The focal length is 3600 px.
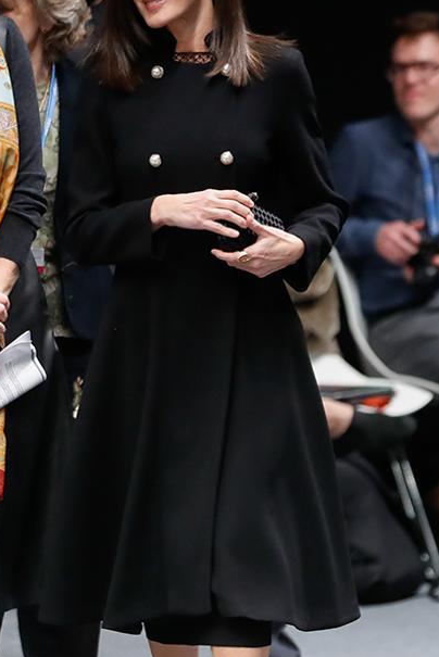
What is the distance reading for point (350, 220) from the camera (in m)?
11.0

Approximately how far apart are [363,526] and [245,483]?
4415 mm

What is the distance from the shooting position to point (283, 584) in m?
5.38

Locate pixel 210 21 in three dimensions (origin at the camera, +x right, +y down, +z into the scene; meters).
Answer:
(-0.01, -0.47, 5.56)

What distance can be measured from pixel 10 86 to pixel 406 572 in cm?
395

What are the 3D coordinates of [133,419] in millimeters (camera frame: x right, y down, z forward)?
(-133, 141, 5560)

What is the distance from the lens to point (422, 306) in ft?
35.9

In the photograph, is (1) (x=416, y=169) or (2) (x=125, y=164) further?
(1) (x=416, y=169)

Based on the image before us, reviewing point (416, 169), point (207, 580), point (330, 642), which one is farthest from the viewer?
point (416, 169)

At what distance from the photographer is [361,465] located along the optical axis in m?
10.1

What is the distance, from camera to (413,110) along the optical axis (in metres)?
11.0

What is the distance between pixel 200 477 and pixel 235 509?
0.08 m

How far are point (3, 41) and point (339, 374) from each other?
4259 millimetres

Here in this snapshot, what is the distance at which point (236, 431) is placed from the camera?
545 cm

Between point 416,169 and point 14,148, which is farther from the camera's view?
point 416,169

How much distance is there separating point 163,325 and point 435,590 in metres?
4.59

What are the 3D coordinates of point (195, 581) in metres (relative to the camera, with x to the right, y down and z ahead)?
(-0.04, 0.38, 5.36)

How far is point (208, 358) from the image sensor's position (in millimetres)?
5453

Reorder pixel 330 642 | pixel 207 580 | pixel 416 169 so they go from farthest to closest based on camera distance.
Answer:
pixel 416 169
pixel 330 642
pixel 207 580

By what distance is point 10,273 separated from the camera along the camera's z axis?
243 inches

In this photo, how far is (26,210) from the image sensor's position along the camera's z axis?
6200mm

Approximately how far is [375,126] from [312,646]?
107 inches

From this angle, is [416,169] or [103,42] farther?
[416,169]
